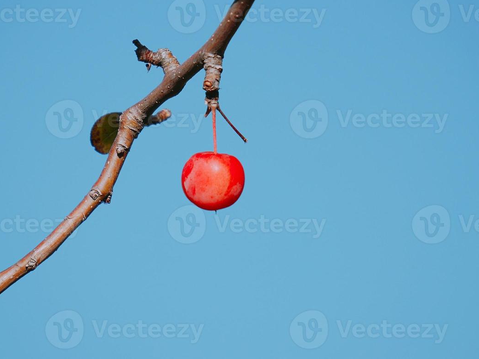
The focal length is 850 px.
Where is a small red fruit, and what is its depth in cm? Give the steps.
Position in the image: (212, 180)
Edges: (180, 179), (243, 181)
Apparent span = √((243 - 180)² + (181 - 179)²) = 63 px
Actual span ≈ 2.2 cm
Distance from the camera = focal length · actual span / apparent span = 850 · 2.2 / 63 = 29.7 cm
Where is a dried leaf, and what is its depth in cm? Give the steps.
Position in the image: (105, 132)
Edges: (97, 151), (114, 112)
Apparent span = √((114 - 97)² + (151 - 112)²) = 43 px
Actual span ≈ 1.5 cm
Distance from the camera = focal length · actual span / apparent span = 850 · 1.5 / 43 = 29.7 cm
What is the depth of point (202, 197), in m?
0.297
